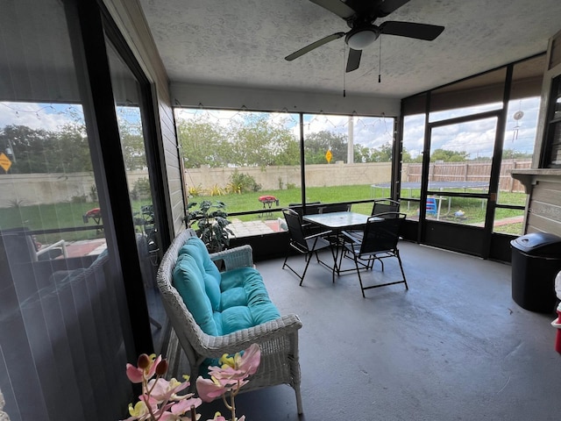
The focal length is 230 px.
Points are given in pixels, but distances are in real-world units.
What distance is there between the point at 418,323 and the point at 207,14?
3.19 m

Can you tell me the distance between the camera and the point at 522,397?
140 cm

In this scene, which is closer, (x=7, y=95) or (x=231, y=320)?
(x=7, y=95)

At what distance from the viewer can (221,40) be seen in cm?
221

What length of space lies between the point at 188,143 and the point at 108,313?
274 centimetres

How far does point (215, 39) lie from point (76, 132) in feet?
5.90

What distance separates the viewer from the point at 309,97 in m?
3.76

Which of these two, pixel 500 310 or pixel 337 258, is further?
pixel 337 258

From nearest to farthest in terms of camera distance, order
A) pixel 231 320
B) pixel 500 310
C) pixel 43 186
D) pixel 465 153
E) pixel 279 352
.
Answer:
pixel 43 186, pixel 279 352, pixel 231 320, pixel 500 310, pixel 465 153

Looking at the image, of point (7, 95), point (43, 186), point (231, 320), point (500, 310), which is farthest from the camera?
point (500, 310)

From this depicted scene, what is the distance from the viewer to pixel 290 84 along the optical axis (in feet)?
11.1

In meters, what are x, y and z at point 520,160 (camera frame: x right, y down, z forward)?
(3.17, -0.67, 3.05)

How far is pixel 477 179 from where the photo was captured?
3457mm

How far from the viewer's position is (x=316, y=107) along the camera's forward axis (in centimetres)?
380

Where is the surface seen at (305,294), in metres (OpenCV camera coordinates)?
(0.29, 0.98, 2.69)

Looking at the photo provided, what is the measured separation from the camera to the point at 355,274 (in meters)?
3.14

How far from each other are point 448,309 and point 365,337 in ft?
3.32

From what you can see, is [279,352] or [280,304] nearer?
[279,352]

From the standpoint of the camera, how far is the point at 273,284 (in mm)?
2947

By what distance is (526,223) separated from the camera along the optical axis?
9.22ft

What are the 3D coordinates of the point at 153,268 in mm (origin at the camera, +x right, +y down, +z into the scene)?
(-1039, 478, 1889)

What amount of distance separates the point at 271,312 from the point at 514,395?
1573 mm

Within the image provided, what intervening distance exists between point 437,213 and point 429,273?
1.38 m
